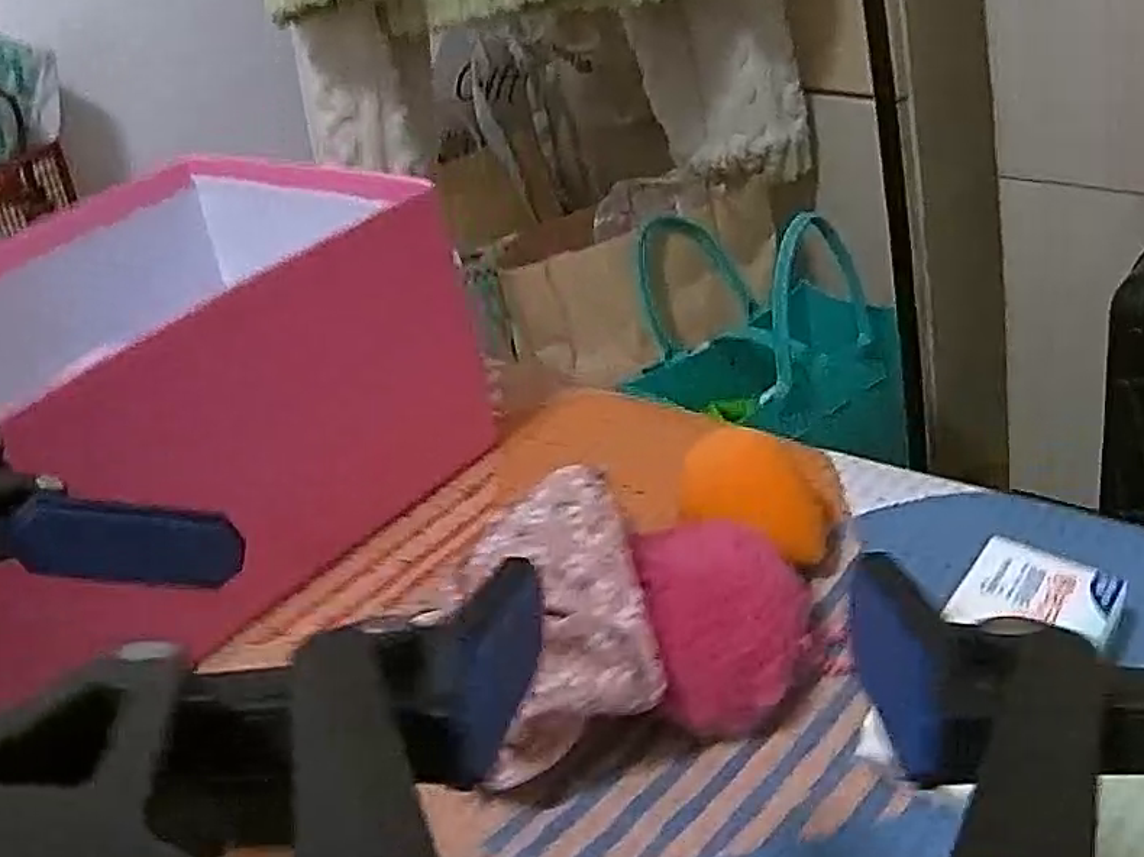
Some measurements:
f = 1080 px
In this picture, the pink box near (245, 339) is positioned, with respect to the fuzzy hot-pink plush near (727, 607), to the left.
The answer for where the fuzzy hot-pink plush near (727, 607) is vertically in the image relative to the pink box near (245, 339) is down.
